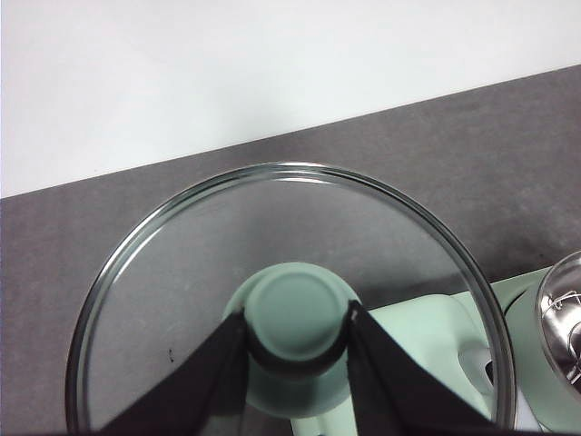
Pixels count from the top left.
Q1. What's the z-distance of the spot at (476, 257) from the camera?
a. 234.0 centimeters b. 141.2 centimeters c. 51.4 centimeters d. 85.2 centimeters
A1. c. 51.4 centimeters

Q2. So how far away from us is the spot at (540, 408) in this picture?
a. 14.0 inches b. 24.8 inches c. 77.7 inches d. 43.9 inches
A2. a. 14.0 inches

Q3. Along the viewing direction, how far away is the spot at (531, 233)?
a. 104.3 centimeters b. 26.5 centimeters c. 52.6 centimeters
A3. c. 52.6 centimeters

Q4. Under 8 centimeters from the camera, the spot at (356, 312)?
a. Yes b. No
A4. b. No

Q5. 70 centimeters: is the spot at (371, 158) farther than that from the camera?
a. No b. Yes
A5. a. No

